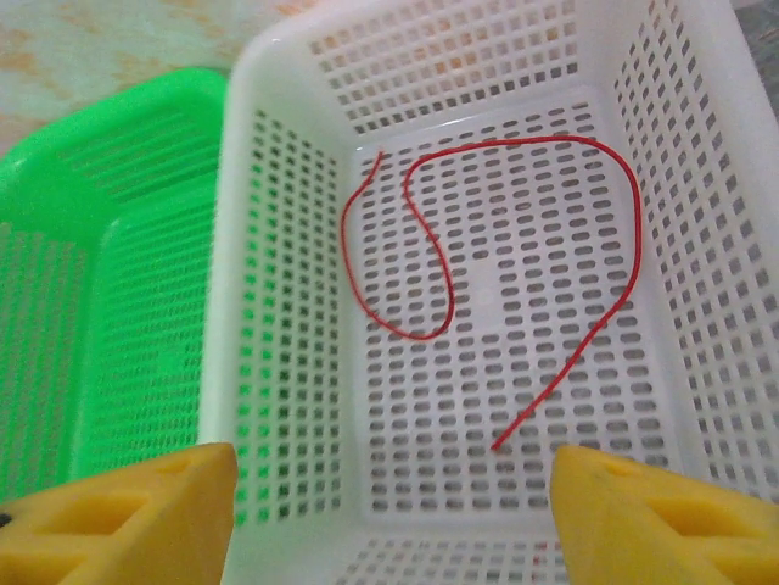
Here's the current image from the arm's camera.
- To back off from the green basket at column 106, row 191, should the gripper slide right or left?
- right
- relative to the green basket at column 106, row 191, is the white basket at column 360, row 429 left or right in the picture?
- right
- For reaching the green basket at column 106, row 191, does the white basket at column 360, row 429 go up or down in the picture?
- up
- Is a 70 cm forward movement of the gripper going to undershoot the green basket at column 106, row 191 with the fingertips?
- no
